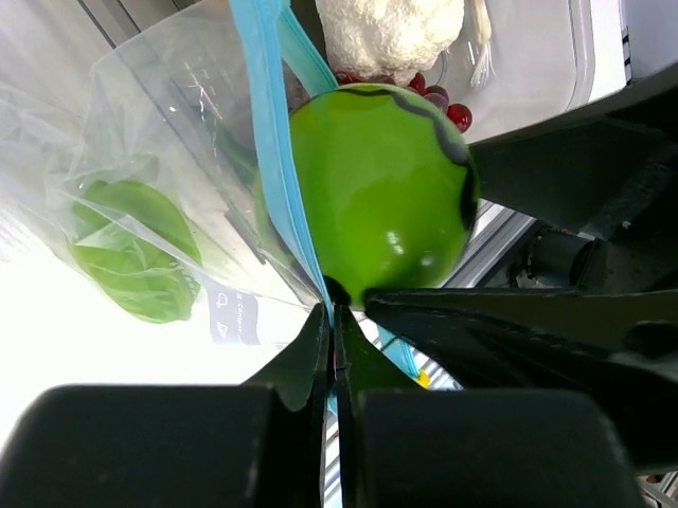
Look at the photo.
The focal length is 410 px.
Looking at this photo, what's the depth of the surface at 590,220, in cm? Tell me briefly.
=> Along the camera's viewing axis, the surface at 590,220 is 16.4 cm out.
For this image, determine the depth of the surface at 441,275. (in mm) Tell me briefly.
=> The depth of the surface at 441,275 is 134 mm.
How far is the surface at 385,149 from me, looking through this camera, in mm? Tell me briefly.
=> From the lens, the surface at 385,149 is about 118 mm away.
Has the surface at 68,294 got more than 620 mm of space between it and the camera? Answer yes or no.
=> No.
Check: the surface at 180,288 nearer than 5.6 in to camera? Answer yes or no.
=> No.
